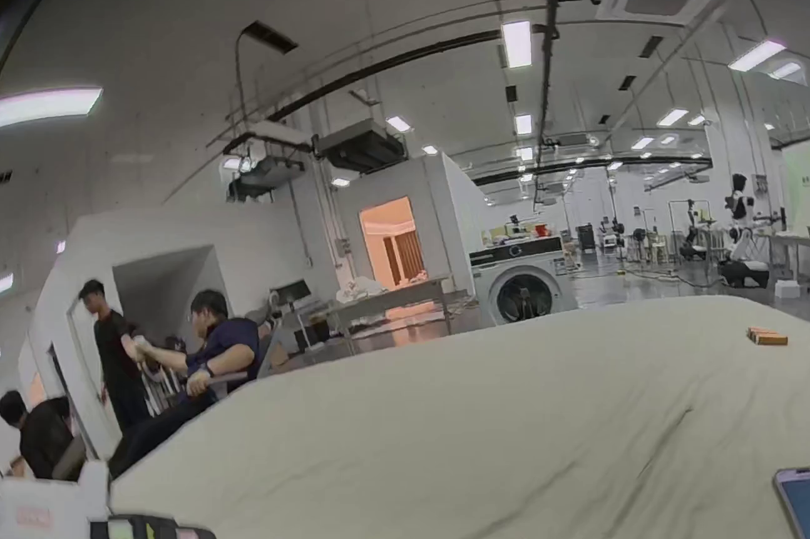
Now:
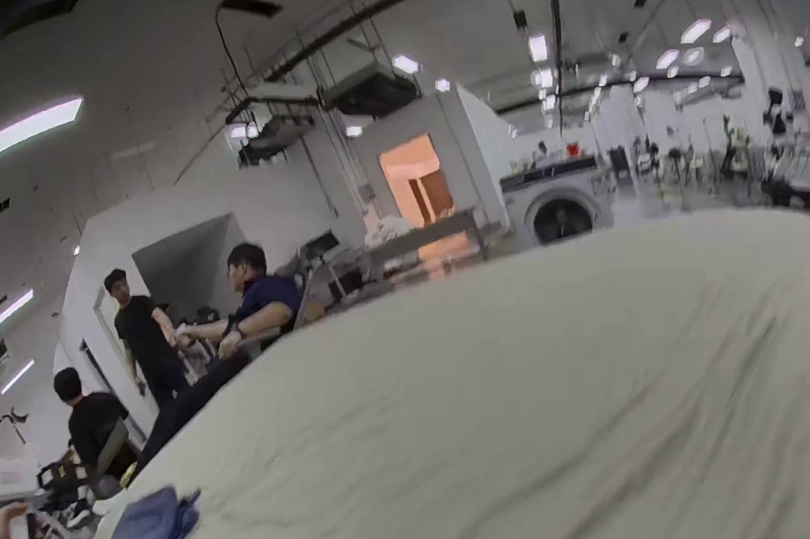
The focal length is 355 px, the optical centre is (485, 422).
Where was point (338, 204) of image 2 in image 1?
[314, 254]
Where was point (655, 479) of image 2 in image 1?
[573, 533]
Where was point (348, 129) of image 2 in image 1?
[335, 181]
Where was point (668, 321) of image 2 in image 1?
[601, 404]
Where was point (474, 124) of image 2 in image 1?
[453, 193]
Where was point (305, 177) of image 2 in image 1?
[286, 221]
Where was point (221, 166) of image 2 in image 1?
[210, 195]
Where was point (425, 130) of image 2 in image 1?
[406, 193]
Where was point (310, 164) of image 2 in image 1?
[293, 210]
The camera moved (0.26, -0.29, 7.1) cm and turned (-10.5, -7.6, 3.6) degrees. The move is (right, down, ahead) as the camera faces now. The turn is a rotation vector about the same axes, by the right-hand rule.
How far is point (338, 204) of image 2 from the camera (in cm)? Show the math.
Same point in image 1: (314, 254)
Lens distortion: too large to triangulate
Estimated depth ~ 566.0 cm
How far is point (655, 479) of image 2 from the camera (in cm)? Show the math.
Same point in image 1: (573, 533)
Lens distortion: too large to triangulate
Estimated depth ~ 23.9 cm
